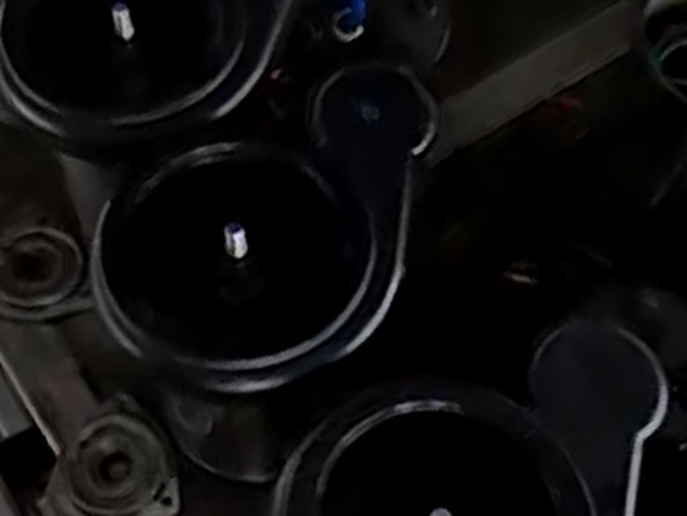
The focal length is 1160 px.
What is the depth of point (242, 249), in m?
0.466
